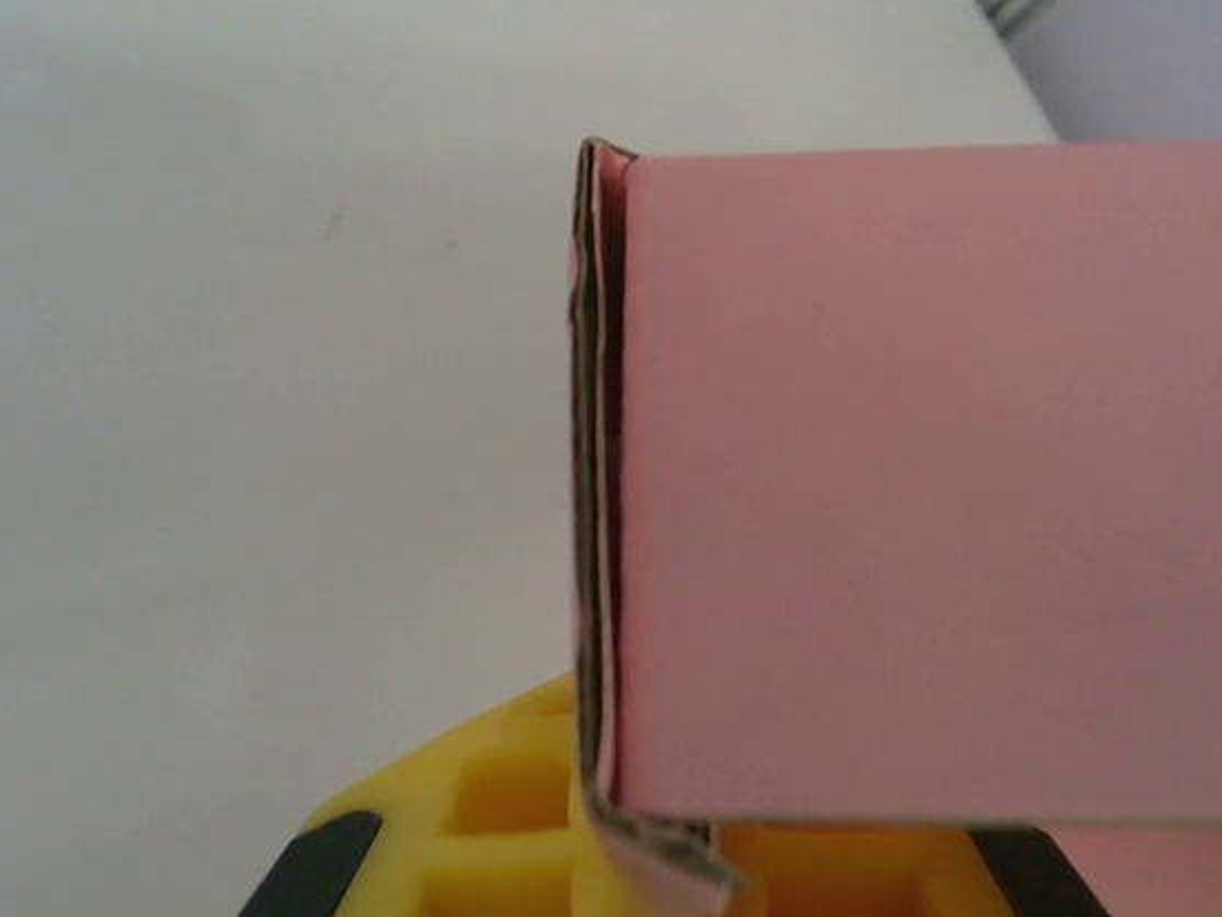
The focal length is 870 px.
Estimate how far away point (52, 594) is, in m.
0.21
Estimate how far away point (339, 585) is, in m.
0.24
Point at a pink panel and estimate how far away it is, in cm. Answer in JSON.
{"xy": [981, 477], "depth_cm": 5.9}
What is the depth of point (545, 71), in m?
0.39
